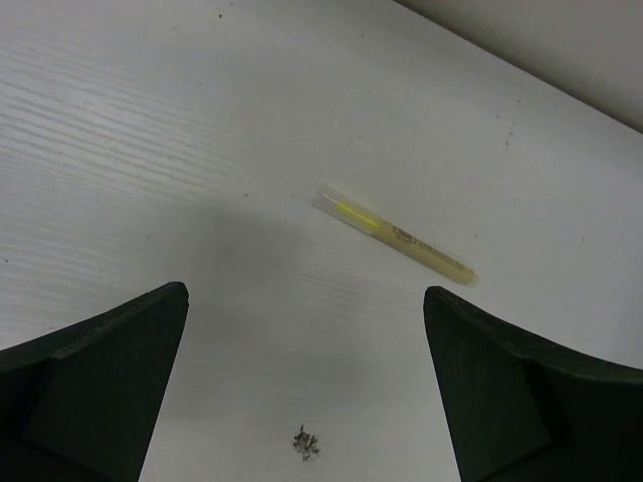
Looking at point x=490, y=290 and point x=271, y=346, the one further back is point x=490, y=290.
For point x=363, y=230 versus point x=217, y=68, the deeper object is point x=363, y=230.
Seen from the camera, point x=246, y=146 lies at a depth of 19.8 centimeters.
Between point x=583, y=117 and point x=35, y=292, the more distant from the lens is point x=583, y=117.
